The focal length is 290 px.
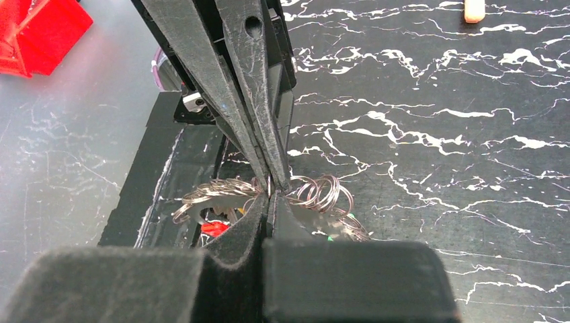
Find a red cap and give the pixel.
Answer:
(216, 228)

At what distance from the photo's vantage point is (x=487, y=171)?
0.990 ft

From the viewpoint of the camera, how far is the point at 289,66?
0.184 metres

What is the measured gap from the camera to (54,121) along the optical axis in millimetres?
463

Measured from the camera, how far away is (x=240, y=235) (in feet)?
0.287

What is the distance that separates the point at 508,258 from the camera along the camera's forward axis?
26.3cm

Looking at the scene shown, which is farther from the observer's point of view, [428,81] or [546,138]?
[428,81]

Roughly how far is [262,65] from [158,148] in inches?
12.01

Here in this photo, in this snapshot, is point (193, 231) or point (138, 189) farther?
point (138, 189)

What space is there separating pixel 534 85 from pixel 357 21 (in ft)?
0.797

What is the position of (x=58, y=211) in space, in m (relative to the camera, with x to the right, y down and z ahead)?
(-0.297, 0.062, 0.377)

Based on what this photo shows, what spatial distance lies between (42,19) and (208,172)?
421mm

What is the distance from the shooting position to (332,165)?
0.337 metres

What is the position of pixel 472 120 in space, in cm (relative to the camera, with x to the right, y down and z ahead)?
(21.4, -5.1, 33.2)

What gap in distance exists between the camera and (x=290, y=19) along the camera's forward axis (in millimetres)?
468

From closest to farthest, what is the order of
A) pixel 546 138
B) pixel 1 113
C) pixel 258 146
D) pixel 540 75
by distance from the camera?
pixel 258 146, pixel 546 138, pixel 540 75, pixel 1 113

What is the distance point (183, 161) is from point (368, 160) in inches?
9.15

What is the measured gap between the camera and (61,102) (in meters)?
0.481
